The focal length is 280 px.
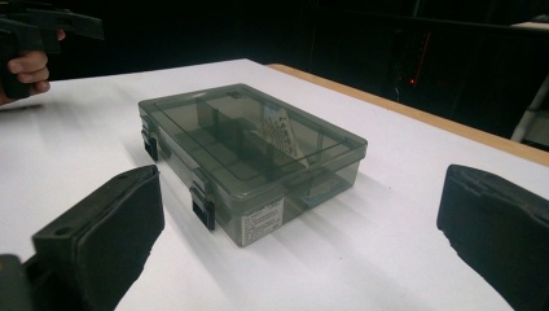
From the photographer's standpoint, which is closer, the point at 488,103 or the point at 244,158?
the point at 244,158

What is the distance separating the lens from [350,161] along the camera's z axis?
228 mm

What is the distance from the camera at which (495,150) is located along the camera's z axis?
333 mm

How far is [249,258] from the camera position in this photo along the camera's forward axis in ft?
0.616

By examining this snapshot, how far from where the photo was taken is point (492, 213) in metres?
0.069

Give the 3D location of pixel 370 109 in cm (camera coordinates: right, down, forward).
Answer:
(14.9, -7.1, 43.2)

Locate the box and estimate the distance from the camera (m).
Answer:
[250, 152], 0.269 m

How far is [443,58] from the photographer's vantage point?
5.307ft

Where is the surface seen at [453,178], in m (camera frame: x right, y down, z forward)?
(0.052, 0.007, 0.080)

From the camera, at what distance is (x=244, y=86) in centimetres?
36.2

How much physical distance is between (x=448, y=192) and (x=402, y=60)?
2021 millimetres

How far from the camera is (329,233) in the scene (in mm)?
210

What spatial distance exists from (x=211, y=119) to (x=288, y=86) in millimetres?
242

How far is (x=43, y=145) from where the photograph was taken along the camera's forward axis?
0.981 feet

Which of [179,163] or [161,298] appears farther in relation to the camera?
[179,163]

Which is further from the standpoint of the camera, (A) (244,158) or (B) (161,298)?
(A) (244,158)

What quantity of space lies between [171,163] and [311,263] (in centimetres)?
15.8

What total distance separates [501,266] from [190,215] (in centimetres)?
19.5
